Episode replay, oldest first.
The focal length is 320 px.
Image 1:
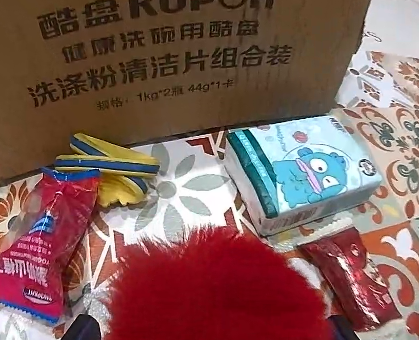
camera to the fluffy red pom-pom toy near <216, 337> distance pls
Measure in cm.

about 7 cm

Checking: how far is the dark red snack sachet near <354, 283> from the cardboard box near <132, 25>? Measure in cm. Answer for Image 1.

about 15 cm

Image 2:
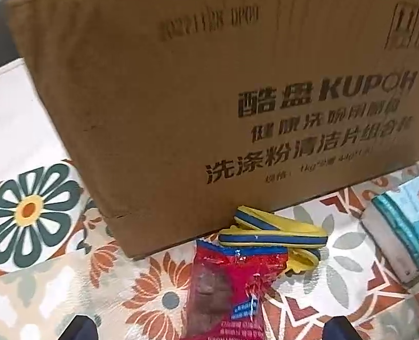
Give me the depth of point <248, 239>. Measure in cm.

about 15 cm

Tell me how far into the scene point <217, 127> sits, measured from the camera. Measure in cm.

about 12 cm

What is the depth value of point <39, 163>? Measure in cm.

about 24 cm

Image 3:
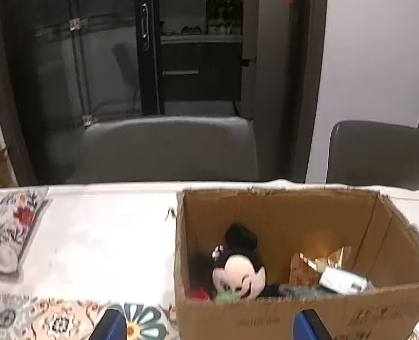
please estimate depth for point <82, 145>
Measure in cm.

about 62 cm

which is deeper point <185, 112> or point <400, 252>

point <185, 112>

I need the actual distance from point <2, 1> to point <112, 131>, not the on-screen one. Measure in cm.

about 126 cm

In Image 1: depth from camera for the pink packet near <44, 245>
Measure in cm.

about 12 cm

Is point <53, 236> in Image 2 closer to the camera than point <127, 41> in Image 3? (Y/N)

Y

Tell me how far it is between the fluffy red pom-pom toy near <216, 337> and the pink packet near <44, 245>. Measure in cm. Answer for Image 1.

about 9 cm

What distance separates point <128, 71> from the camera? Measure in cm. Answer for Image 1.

about 14 cm

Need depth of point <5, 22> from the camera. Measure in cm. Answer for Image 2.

about 40 cm

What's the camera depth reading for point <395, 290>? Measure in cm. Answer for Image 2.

about 15 cm

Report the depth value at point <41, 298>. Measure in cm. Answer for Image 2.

about 16 cm

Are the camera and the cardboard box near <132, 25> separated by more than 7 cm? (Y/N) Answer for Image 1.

Y

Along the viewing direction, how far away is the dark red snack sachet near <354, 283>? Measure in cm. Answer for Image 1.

about 12 cm

